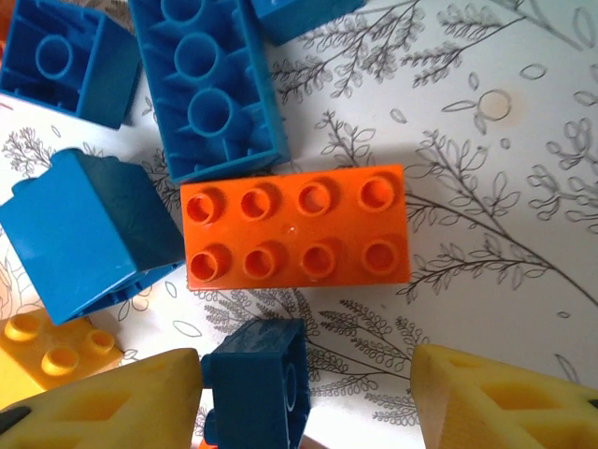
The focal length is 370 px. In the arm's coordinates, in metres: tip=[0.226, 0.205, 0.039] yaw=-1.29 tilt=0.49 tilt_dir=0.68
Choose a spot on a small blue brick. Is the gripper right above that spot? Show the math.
Small blue brick: at (254, 379)
Going straight down, the gripper lands at: (321, 333)
Error right in the image: about -0.012 m
Error up in the image: about -0.003 m
Image right, in the arm's axes = (cos(yaw), sin(yaw)) = (cos(-1.29), sin(-1.29)) = (0.277, -0.961)
Image up, in the arm's axes = (-sin(yaw), cos(yaw)) = (0.961, 0.277)
Move = error right * image right + error up * image up = -0.012 * (0.277, -0.961) + (-0.003) * (0.961, 0.277) = (-0.006, 0.011) m
Target = tip + move = (0.226, 0.205) + (-0.006, 0.011) = (0.220, 0.216) m
Distance to move = sqrt((-0.006)^2 + 0.011^2) = 0.013 m
Lined up (within 0.02 m)? 0.013 < 0.02, so yes
